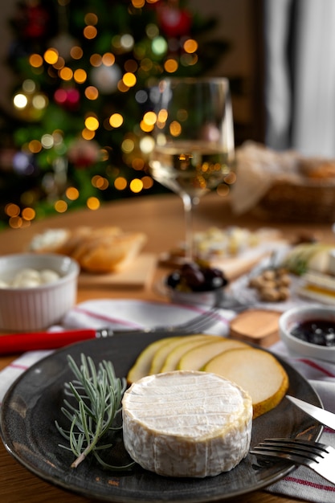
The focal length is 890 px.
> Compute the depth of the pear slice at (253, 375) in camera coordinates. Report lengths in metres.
0.656m
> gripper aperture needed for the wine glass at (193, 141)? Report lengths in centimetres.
7.9cm
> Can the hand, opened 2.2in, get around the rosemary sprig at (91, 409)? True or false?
true
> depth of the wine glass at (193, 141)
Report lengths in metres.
0.915m
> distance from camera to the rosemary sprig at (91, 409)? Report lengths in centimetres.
63.6cm
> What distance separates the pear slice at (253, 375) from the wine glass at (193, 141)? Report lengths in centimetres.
33.2cm
